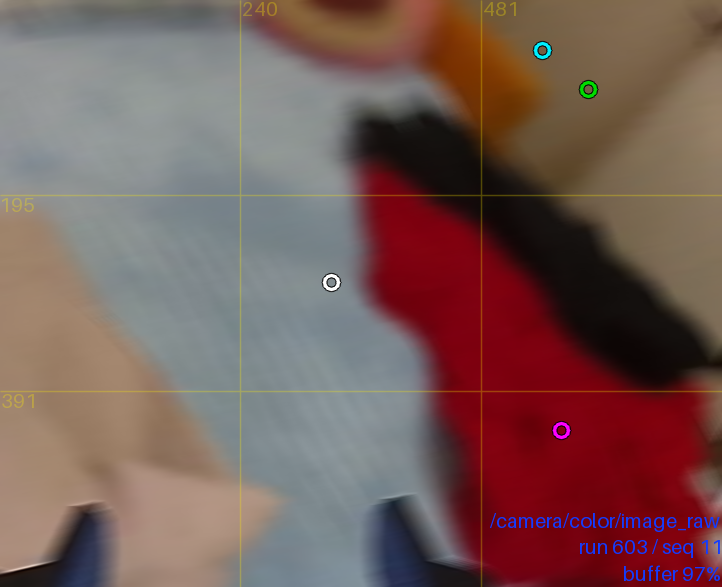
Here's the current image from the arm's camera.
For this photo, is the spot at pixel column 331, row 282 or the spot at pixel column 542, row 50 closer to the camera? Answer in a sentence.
Between the spot at pixel column 331, row 282 and the spot at pixel column 542, row 50, the lens is nearest to the spot at pixel column 331, row 282.
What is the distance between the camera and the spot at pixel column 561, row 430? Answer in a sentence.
Seen from the camera, the spot at pixel column 561, row 430 lies at a depth of 503mm.
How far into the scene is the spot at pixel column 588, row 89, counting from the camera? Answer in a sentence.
The camera sees the spot at pixel column 588, row 89 at a depth of 2239mm.
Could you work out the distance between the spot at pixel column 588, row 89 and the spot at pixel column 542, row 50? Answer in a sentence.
The segment joining the spot at pixel column 588, row 89 and the spot at pixel column 542, row 50 has a length of 234mm.
